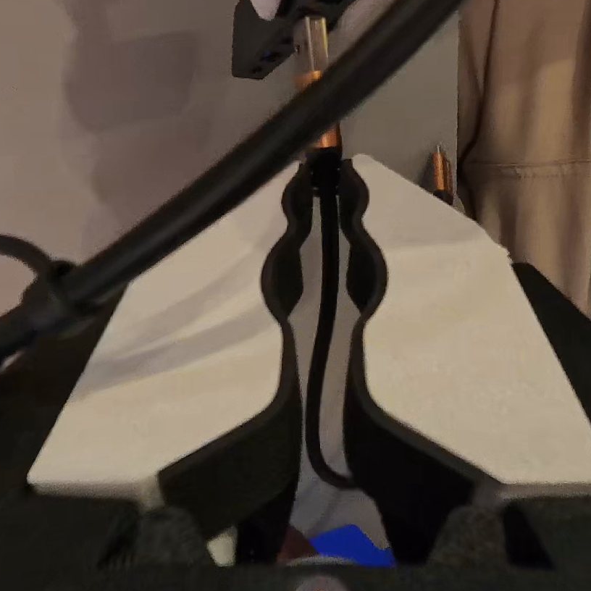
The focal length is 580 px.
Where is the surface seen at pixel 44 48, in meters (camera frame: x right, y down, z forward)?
(-0.086, -0.087, 0.197)

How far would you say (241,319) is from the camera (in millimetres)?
86

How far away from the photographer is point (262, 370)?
78 millimetres

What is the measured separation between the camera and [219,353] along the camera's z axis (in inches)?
3.19

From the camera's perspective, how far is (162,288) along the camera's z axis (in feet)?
0.30

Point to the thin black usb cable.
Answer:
[321,334]

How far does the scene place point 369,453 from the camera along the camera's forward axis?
0.243 feet

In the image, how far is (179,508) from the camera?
0.07 m

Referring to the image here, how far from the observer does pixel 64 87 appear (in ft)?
0.67

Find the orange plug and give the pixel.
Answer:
[330,138]

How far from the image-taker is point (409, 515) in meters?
0.08

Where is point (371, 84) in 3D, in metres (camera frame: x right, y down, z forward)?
(0.008, -0.021, 0.054)
